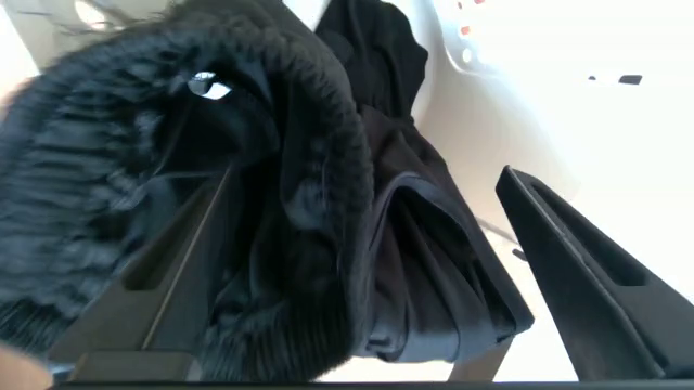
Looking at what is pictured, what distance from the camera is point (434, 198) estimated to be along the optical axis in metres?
0.26

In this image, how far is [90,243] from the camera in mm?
167

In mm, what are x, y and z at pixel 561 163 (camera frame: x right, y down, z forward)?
(208, -31, 338)

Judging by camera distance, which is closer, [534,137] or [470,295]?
[470,295]

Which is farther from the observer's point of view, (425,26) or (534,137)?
(425,26)

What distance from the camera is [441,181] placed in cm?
28.3

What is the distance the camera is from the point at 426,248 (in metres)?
0.25

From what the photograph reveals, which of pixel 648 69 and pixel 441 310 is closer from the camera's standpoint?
pixel 441 310

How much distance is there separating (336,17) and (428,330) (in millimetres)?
345

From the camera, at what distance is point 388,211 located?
0.874 ft

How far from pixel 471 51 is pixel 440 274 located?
32.9 cm

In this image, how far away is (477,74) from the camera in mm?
443

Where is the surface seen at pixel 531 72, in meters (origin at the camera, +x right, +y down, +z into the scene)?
(0.199, -0.131, 0.375)

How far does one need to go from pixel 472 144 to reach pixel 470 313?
25.8 centimetres

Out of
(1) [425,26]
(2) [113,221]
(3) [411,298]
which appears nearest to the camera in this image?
(2) [113,221]

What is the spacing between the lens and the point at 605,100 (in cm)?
30.9

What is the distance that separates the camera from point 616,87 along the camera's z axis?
30.2 centimetres

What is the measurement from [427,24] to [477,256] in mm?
367

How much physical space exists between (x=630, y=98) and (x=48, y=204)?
401 millimetres

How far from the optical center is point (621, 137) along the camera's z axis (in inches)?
11.68

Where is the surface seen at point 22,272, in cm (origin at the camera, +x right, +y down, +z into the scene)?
(-14.5, 3.5, 15.7)

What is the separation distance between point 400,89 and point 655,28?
25.1 cm

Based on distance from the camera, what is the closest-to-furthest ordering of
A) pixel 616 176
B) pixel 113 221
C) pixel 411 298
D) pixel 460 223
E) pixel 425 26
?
pixel 113 221, pixel 411 298, pixel 460 223, pixel 616 176, pixel 425 26
